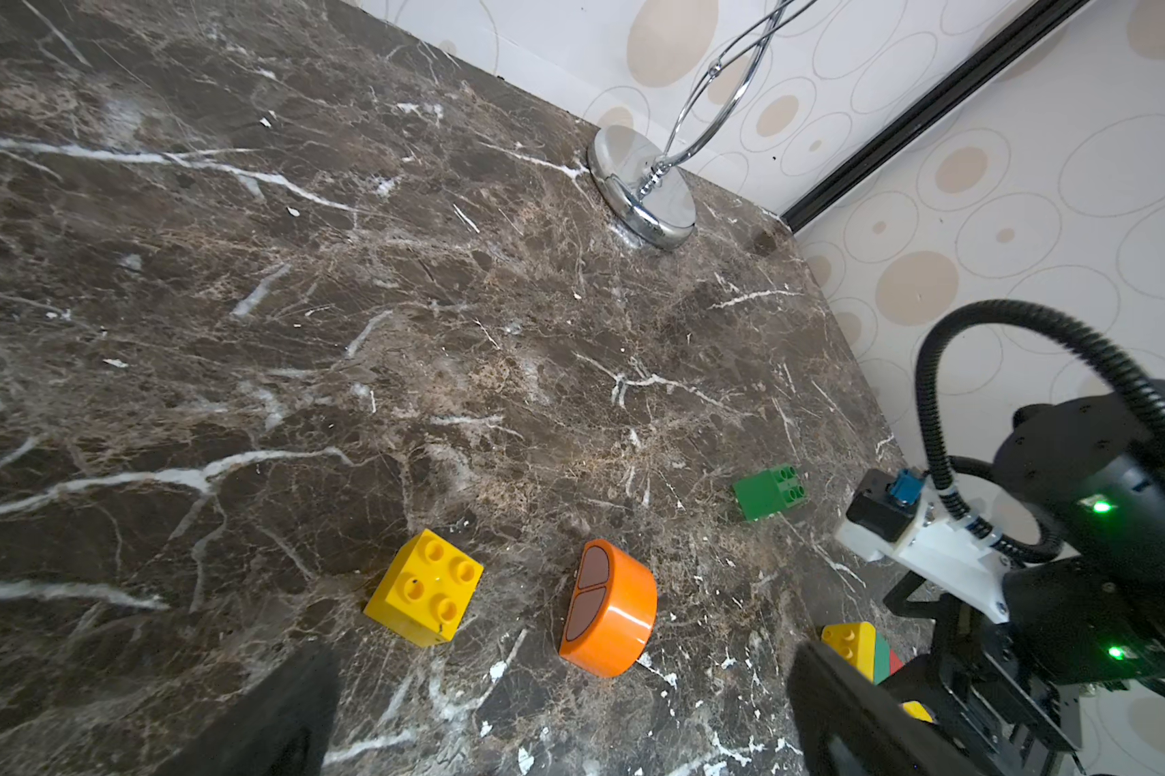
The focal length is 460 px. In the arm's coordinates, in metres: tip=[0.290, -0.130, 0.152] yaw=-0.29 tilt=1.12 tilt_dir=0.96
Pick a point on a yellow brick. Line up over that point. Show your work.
Yellow brick: pixel (418, 603)
Where the gripper would land: (381, 692)
Error right in the image ~ -0.002 m
Error up in the image ~ 0.028 m
Image right, in the arm's axes = (cos(yaw), sin(yaw)) = (cos(-0.29), sin(-0.29)) = (0.958, -0.286)
Image up, in the arm's axes = (-sin(yaw), cos(yaw)) = (0.286, 0.958)
Move = error right * image right + error up * image up = -0.002 * (0.958, -0.286) + 0.028 * (0.286, 0.958) = (0.006, 0.027) m
Goal = tip + move = (0.290, -0.130) + (0.006, 0.027) = (0.296, -0.103) m
Distance to move = sqrt(0.006**2 + 0.027**2) = 0.028 m
Already lined up (within 0.02 m)? 0.028 >= 0.02, so no
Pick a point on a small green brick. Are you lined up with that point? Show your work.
Small green brick: pixel (768, 492)
Where the gripper would land: (381, 692)
Error right in the image ~ 0.272 m
Error up in the image ~ 0.133 m
Image right, in the arm's axes = (cos(yaw), sin(yaw)) = (cos(-0.29), sin(-0.29)) = (0.958, -0.286)
Image up, in the arm's axes = (-sin(yaw), cos(yaw)) = (0.286, 0.958)
Move = error right * image right + error up * image up = 0.272 * (0.958, -0.286) + 0.133 * (0.286, 0.958) = (0.299, 0.050) m
Goal = tip + move = (0.290, -0.130) + (0.299, 0.050) = (0.589, -0.080) m
Distance to move = sqrt(0.299**2 + 0.050**2) = 0.303 m
Lined up (within 0.02 m)? 0.303 >= 0.02, so no
